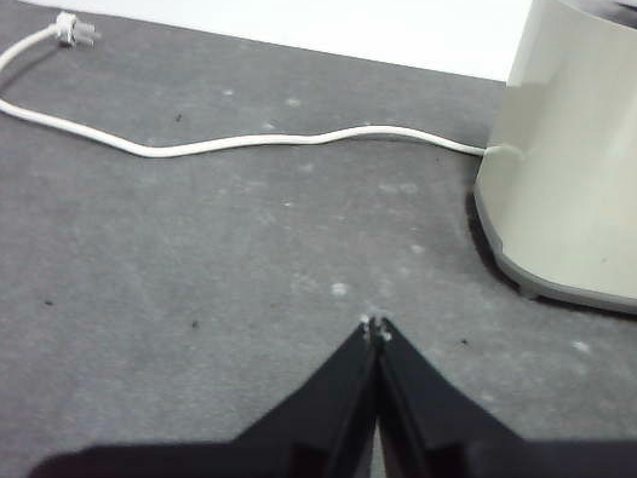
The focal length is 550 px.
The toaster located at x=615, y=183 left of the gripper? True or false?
False
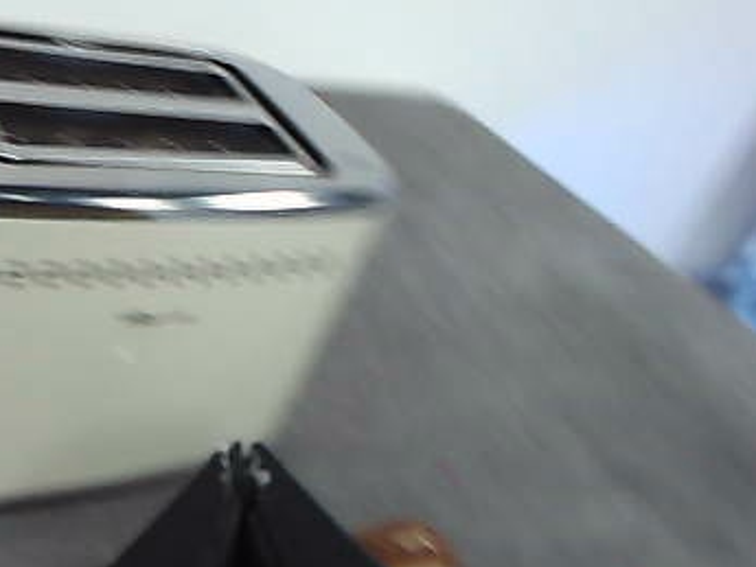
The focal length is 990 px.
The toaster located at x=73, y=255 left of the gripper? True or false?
True
